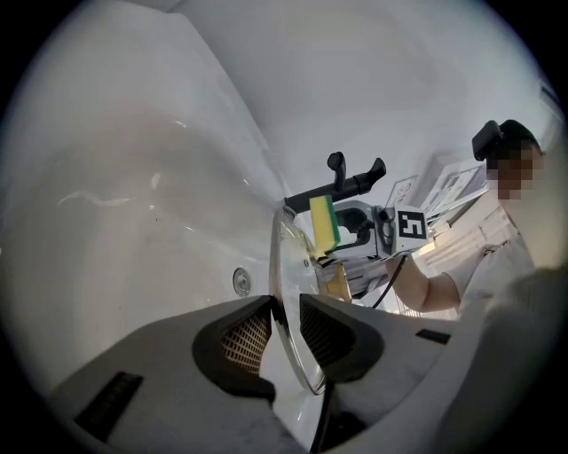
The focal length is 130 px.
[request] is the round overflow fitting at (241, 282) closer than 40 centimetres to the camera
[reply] Yep.
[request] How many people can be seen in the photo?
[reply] One person
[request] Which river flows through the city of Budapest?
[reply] The Danube flows through Budapest.
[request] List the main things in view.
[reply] White sink, drain or overflow fitting, black faucet, dish, sponge, grippers, cable, person
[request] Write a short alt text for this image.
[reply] A fisheye view from a gripper holding the rim of a dish in a white sink while a person works alongside with another gripper.
